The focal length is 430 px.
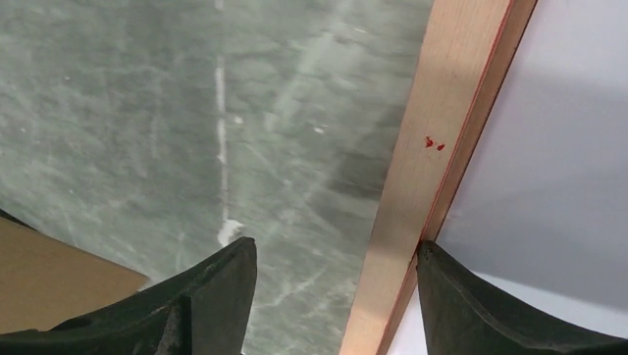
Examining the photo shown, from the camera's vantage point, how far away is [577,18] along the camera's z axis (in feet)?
0.313

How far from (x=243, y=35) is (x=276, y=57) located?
13mm

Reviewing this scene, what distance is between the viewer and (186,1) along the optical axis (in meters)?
0.153

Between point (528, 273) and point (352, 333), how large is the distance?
79 millimetres

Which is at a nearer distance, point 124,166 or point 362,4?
point 362,4

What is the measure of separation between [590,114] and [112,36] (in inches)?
6.97

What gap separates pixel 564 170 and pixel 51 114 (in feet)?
0.825

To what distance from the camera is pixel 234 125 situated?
0.574 feet

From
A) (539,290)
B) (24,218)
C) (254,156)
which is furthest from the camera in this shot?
(24,218)

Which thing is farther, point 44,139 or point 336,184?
point 44,139

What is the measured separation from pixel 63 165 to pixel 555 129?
270mm

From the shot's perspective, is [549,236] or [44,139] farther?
[44,139]

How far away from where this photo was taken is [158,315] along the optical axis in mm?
81

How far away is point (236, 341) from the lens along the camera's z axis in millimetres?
123

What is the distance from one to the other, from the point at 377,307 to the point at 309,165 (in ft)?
0.204

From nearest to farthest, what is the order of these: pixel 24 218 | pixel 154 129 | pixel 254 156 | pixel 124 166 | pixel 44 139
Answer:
pixel 254 156
pixel 154 129
pixel 124 166
pixel 44 139
pixel 24 218

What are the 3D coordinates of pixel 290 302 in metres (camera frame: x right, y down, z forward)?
(-0.012, 0.067, 0.228)

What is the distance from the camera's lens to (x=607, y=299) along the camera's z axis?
0.131 metres

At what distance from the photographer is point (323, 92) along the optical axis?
0.144 metres

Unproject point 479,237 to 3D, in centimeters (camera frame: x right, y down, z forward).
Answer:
(5.8, 2.1, 14.4)

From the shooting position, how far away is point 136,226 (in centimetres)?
26.7

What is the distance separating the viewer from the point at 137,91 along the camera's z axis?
0.195 meters

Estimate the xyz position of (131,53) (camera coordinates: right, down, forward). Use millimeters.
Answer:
(-74, -51, 183)
